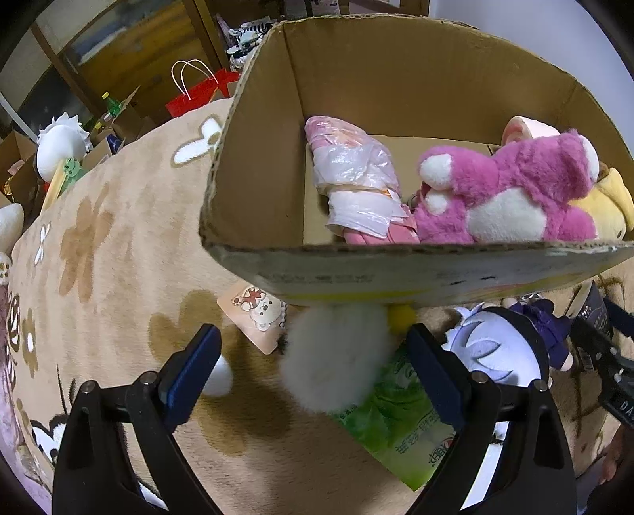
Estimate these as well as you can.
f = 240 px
<question>For this image, determine the depth of the spot at (485, 302). Answer in inches. Digits only.</question>
<answer>4.8</answer>
<question>What's the distance to the red paper bag from the camera position (inches)? Digits only.</question>
<answer>20.5</answer>
<question>Could you estimate how far the spot at (278, 124) is from the camera (inches)? Digits only.</question>
<answer>3.9</answer>
<question>Any plastic-wrapped pink toy in view?</question>
<answer>Yes.</answer>
<question>Find a white fluffy plush. Give the pixel, then the depth in inches.</question>
<answer>(337, 357), 3.8 in</answer>
<question>Where in the image do you see a cardboard box, and how far from the camera (in inches)?</question>
<answer>(254, 151), 2.8 in</answer>
